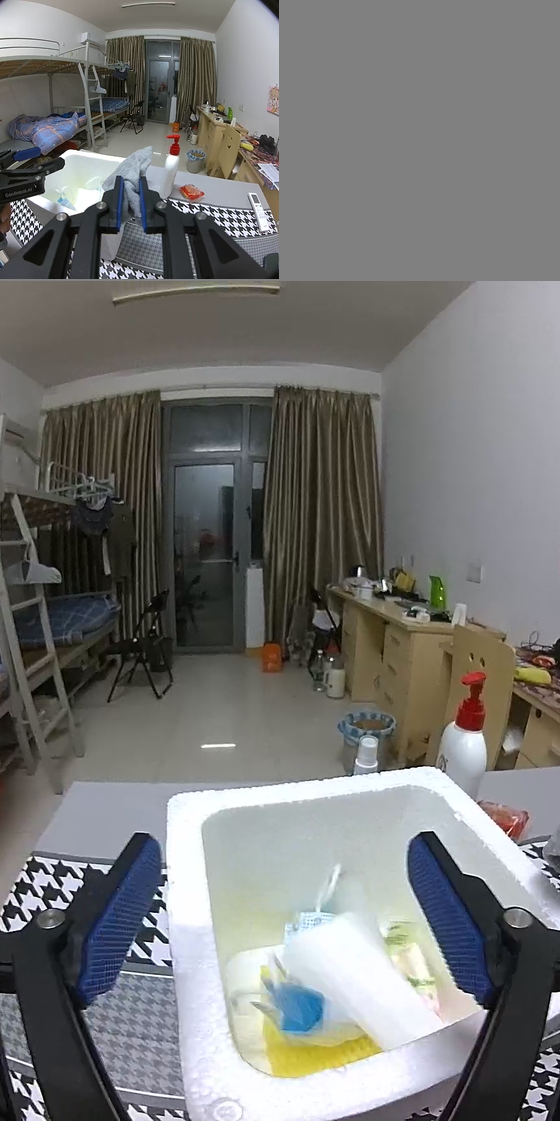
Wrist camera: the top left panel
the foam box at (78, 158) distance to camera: 29 cm
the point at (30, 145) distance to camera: 115 cm
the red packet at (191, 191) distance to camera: 38 cm
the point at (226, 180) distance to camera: 46 cm
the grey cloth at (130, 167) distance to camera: 14 cm
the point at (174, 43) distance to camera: 306 cm
